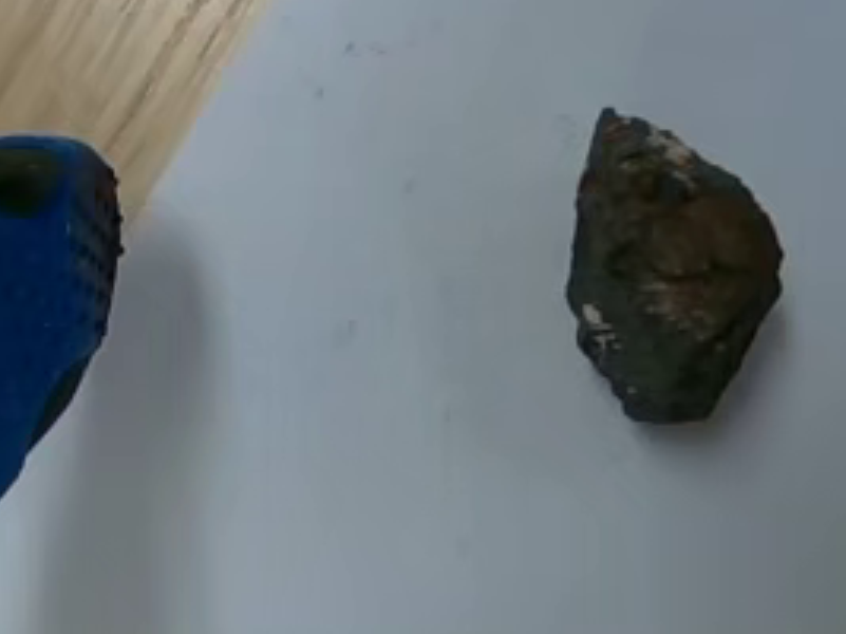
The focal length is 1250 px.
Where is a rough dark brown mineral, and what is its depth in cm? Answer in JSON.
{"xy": [679, 248], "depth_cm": 10.3}
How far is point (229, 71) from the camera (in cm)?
12.6
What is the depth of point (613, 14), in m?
0.125
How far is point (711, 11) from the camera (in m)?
0.125
